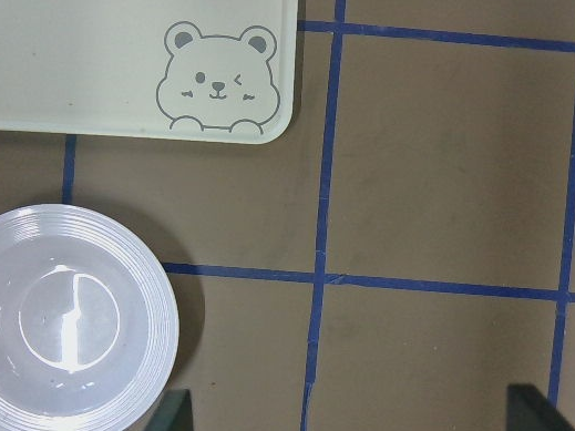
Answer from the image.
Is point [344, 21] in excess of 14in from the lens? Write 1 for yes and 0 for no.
1
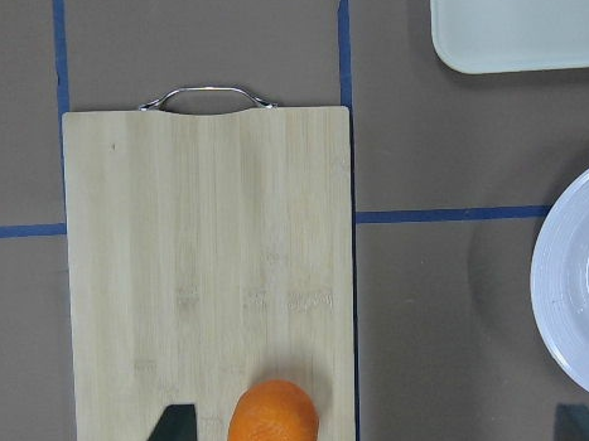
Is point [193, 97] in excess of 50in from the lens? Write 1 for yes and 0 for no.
0
